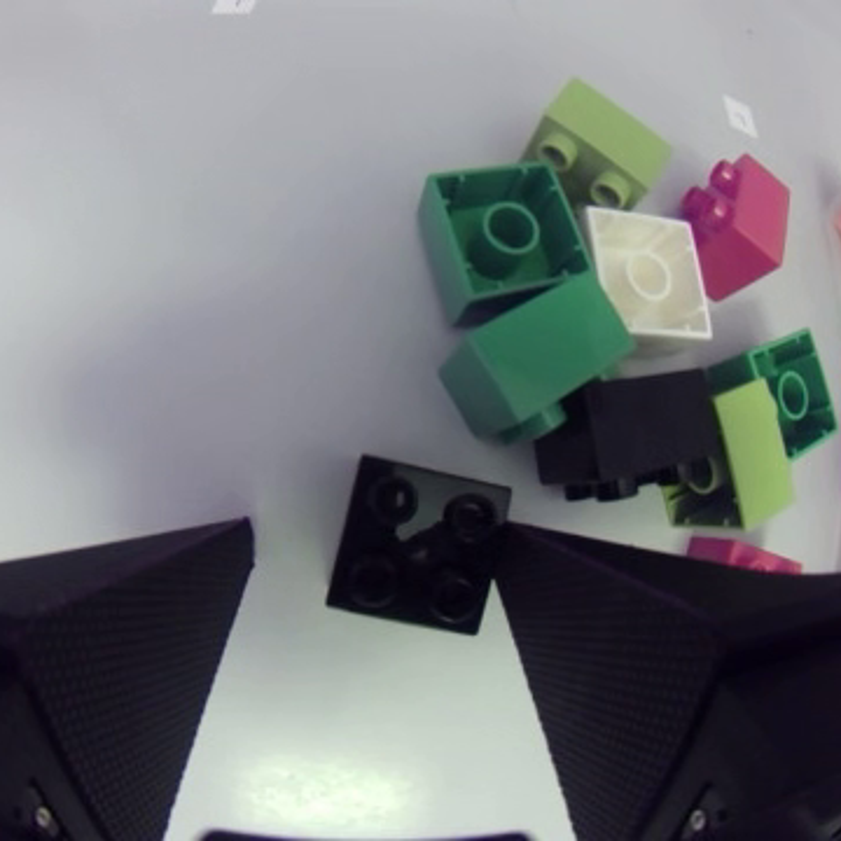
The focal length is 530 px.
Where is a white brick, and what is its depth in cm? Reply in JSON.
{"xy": [645, 267], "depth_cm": 11.4}
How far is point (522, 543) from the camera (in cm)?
9.0
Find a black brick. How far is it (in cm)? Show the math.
Position in the image: (419, 545)
Opposite edges: (341, 529), (493, 565)
Size in the image = sqrt((493 - 341)^2 + (565 - 529)^2) = 156 px
Actual size ≈ 3.1 cm
Distance = focal length * actual size / size in the image = 530 * 3.1 / 156 = 10.5 cm
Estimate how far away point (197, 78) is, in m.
0.139
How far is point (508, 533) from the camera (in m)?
0.099
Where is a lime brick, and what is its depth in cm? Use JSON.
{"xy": [601, 141], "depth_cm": 10.8}
